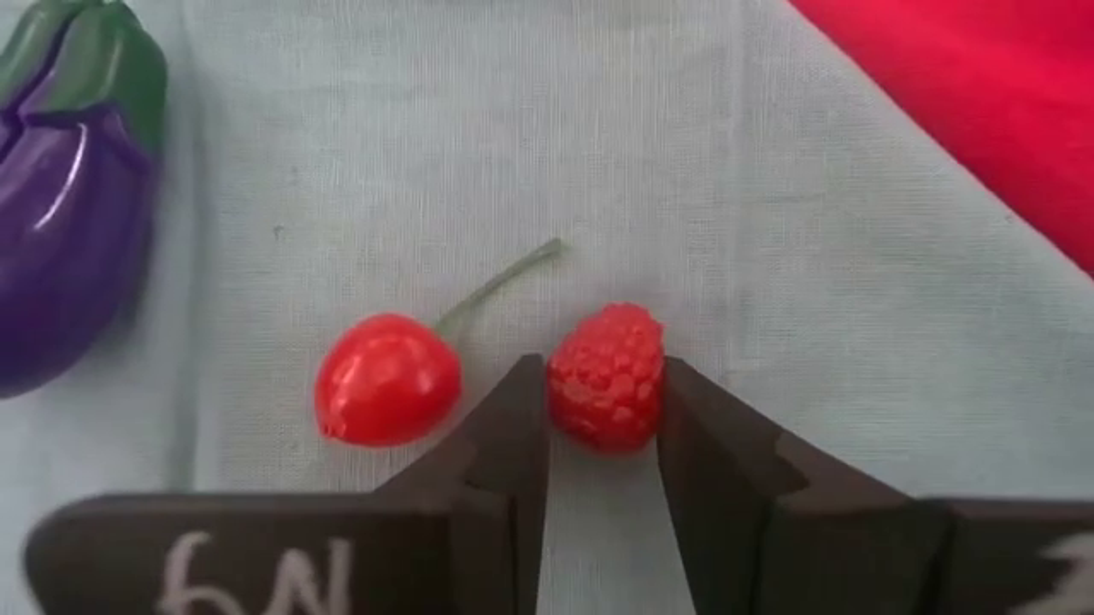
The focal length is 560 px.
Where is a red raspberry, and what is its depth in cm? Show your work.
Position in the image: (605, 366)
Edges: (605, 306), (605, 451)
Apparent size = 451 - 306 = 145 px
Actual size ≈ 2.7 cm
Distance from the camera = focal length * actual size / apparent size = 560 * 2.7 / 145 = 10.4 cm
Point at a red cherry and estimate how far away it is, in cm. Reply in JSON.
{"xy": [388, 385], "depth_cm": 9.2}
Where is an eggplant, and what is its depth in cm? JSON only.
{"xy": [81, 58], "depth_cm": 9.5}
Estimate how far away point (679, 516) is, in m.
0.090
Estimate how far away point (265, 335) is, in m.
0.112
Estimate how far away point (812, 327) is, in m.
0.112
